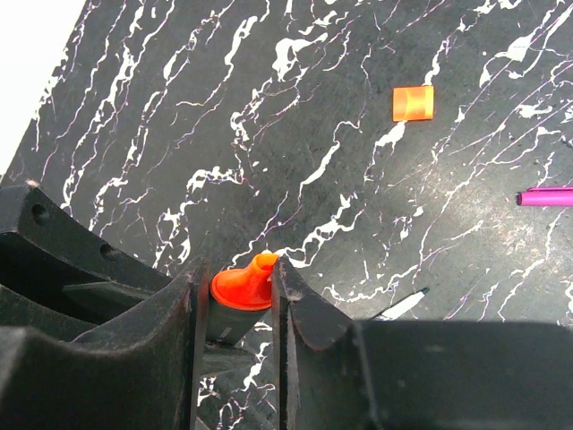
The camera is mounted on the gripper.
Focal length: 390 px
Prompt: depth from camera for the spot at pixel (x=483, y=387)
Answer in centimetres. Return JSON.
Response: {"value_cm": 3.2}

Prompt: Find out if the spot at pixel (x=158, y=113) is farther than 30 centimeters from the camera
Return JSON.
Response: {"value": true}

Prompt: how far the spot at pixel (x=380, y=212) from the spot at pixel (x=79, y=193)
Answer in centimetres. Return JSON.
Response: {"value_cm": 34.6}

